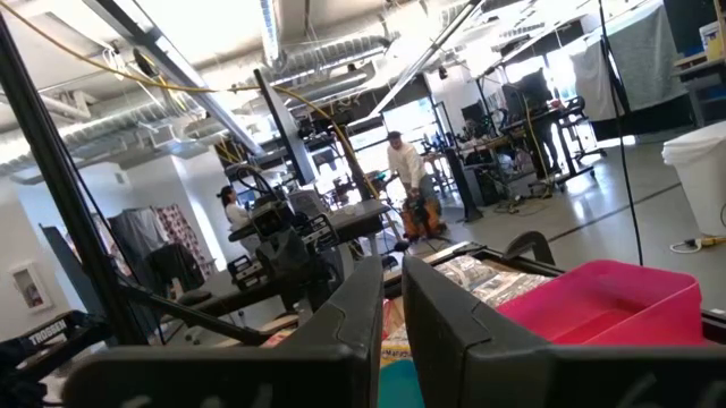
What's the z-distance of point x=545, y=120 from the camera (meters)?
3.94 meters
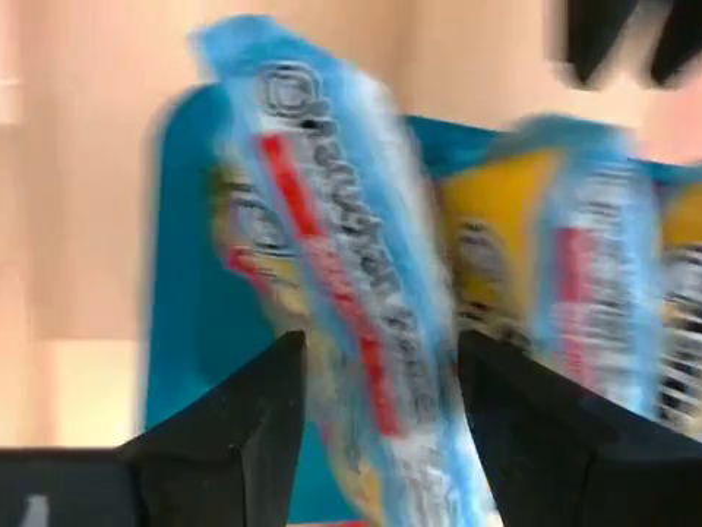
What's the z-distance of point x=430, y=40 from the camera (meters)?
0.18 meters
